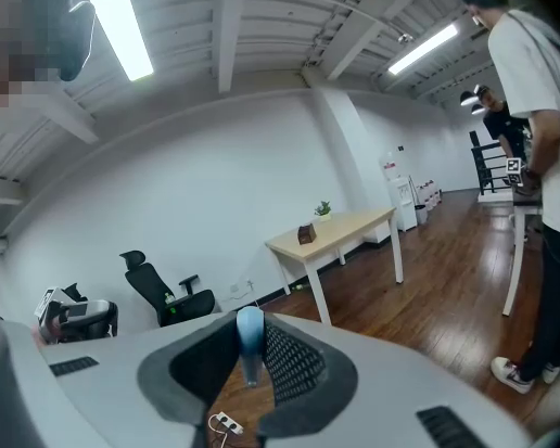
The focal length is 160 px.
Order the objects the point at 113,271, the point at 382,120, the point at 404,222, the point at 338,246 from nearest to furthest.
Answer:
1. the point at 338,246
2. the point at 113,271
3. the point at 404,222
4. the point at 382,120

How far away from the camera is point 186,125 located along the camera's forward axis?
5.150 feet

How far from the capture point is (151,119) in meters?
1.37

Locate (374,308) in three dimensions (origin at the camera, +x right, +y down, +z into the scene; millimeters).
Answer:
(826, 701, 1230)

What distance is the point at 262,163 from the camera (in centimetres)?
190.9

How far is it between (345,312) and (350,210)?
1.49 metres

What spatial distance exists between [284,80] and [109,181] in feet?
8.60

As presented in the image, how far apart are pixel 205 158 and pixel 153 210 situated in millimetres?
823

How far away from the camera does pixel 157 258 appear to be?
4.765ft

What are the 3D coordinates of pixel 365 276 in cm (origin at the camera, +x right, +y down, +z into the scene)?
(97.7, 57.6, 174.6)

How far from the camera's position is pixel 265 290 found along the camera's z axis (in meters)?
1.90

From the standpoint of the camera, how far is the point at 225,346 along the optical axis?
7.8 cm

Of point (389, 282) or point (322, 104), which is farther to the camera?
point (322, 104)

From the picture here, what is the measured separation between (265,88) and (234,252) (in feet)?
6.99

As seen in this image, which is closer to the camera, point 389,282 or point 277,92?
point 389,282

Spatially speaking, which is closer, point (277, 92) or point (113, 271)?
point (113, 271)

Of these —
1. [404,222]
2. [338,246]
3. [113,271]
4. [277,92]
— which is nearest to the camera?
[338,246]

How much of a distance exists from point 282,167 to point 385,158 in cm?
174.0

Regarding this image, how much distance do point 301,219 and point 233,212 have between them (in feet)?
2.77

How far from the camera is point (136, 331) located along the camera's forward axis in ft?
4.20

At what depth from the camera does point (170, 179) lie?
1521 millimetres

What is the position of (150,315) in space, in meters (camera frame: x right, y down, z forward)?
(-1.468, 1.063, 1.376)

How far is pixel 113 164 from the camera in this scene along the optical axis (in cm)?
125.5
